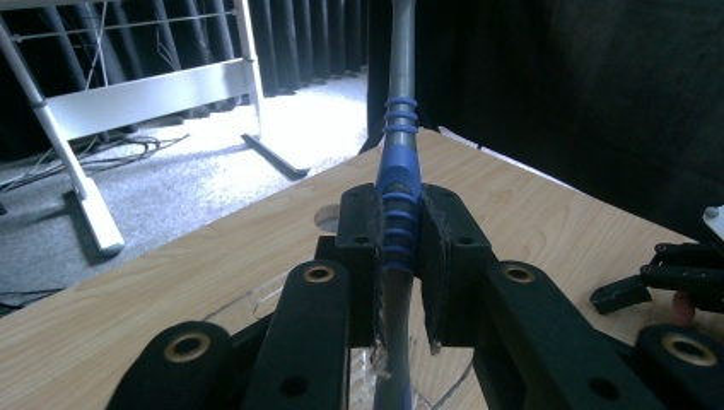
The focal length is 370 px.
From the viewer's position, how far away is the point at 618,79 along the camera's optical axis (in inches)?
39.72

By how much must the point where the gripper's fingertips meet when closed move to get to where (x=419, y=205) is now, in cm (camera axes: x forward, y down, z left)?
(-0.7, -0.6, -0.6)

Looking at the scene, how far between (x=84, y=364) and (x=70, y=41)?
1658 mm

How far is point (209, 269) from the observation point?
342 mm

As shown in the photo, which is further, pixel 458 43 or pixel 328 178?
pixel 458 43

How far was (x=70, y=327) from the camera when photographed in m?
0.289

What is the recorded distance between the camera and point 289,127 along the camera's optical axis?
189.1cm

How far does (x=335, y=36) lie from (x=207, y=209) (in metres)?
1.535

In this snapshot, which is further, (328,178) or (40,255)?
(40,255)

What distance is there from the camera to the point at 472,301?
0.079m

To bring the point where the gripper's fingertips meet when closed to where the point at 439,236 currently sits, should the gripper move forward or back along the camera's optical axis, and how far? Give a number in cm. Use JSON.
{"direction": "back", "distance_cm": 3.0}

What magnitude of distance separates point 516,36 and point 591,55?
0.239 metres

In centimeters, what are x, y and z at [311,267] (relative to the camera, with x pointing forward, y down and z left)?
(7.6, 1.3, 1.0)

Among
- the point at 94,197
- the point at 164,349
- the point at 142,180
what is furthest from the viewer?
the point at 142,180

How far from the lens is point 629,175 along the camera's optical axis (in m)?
1.079

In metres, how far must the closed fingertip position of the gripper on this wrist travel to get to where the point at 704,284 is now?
0.285

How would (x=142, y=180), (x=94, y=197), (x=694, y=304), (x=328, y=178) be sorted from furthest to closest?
(x=142, y=180), (x=94, y=197), (x=328, y=178), (x=694, y=304)

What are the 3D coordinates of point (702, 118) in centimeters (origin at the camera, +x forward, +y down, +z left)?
(91.0, -21.2, -84.9)

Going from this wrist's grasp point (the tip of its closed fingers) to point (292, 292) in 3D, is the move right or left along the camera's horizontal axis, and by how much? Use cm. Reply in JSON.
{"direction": "left", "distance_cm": 2.3}

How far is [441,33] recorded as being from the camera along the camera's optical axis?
1.345 meters

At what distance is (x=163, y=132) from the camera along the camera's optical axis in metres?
1.825

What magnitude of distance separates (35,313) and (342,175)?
325 mm

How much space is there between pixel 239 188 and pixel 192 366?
1472 mm

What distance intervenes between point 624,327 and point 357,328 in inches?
12.34

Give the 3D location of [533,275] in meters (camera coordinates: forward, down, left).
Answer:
(0.073, 0.014, -0.034)

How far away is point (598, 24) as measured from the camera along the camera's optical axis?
99.8 cm
